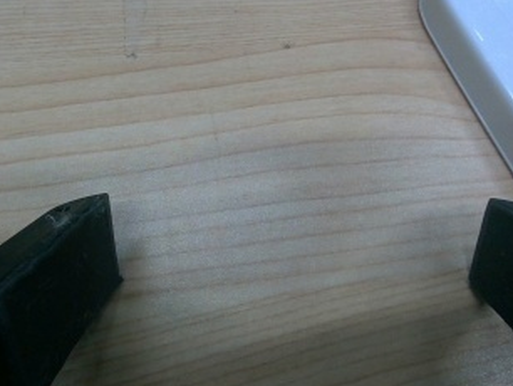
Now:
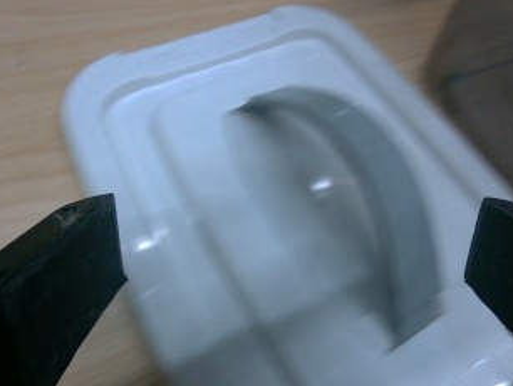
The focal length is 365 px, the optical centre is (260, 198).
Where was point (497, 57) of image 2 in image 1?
out of view
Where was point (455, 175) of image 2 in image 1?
out of view
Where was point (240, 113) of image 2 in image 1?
out of view
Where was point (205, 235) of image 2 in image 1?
out of view
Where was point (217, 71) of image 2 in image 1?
out of view
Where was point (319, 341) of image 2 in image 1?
out of view
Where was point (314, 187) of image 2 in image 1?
out of view
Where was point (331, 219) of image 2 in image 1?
out of view
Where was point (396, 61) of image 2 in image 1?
out of view
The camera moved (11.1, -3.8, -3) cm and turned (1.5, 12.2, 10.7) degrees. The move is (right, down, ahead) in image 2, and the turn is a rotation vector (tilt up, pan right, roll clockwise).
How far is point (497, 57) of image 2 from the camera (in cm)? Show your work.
In image 1: out of view, so can't triangulate
Depth by eye ≈ 23.6 cm
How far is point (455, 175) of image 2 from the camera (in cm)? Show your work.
In image 1: out of view, so can't triangulate
Depth by eye ≈ 18.9 cm
